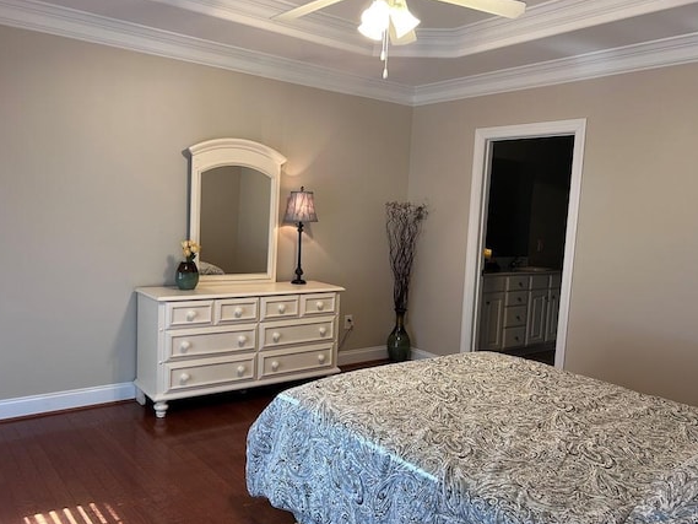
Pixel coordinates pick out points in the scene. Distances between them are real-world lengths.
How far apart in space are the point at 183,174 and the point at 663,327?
10.7 feet

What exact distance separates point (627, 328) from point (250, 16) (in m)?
3.08

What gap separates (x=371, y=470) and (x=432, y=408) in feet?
1.30

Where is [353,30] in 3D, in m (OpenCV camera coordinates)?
(0.03, -1.56, 3.83)

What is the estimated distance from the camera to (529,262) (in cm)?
622

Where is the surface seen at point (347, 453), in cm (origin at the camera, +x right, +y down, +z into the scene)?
(0, 67, 197)

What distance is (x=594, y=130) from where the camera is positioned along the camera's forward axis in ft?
12.7

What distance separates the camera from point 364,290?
5.05 meters

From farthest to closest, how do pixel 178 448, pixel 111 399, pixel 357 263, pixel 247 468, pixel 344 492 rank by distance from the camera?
1. pixel 357 263
2. pixel 111 399
3. pixel 178 448
4. pixel 247 468
5. pixel 344 492

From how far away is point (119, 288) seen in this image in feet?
12.2

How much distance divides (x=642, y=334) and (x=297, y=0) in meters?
2.98

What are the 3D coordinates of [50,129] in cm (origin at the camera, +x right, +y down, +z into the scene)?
(-179, -79, 337)

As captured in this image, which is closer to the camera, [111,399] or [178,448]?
[178,448]

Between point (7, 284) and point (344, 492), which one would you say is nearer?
point (344, 492)

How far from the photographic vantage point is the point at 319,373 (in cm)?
427

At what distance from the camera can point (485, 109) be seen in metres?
4.55

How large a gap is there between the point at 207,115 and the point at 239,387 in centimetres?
190

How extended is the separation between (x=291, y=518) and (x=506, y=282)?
368cm

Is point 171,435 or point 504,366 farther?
point 171,435

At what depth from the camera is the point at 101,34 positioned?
3.47m

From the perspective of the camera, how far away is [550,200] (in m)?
6.32

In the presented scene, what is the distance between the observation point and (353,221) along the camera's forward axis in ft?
16.0

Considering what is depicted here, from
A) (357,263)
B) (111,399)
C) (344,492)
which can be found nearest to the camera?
(344,492)
